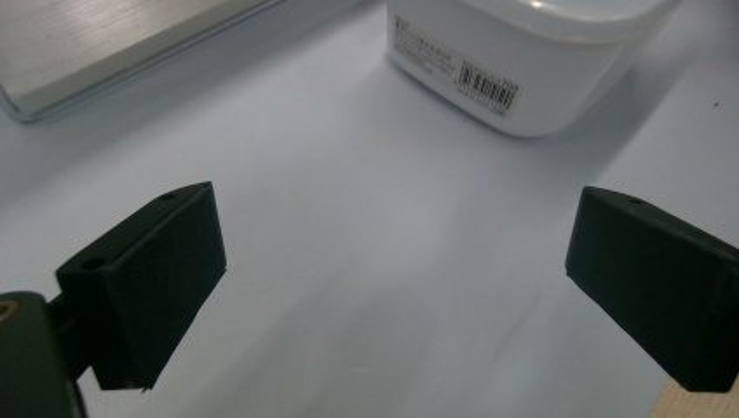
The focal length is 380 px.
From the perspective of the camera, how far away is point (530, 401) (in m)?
0.118

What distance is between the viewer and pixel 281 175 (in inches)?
6.48

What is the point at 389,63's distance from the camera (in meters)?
0.205

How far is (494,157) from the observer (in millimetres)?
171

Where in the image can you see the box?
[523, 61]

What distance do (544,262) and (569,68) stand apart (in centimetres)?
7.2

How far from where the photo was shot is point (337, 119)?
18.2 cm

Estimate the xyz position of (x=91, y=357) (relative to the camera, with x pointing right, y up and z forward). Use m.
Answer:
(-0.047, -0.025, 0.063)

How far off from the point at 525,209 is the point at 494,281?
0.036m

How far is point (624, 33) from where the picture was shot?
12.2 cm

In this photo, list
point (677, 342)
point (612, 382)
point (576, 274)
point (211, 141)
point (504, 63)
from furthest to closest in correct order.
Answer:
point (211, 141) > point (504, 63) > point (612, 382) > point (576, 274) > point (677, 342)

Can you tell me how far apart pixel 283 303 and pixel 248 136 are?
0.083 m

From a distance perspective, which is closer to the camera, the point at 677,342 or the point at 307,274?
the point at 677,342

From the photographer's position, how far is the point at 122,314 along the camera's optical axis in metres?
0.062

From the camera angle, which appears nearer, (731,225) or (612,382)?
(612,382)

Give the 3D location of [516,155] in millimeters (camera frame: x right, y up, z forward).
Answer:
(67, 24, 171)

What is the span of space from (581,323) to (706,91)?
0.509 feet

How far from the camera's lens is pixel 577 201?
158 mm
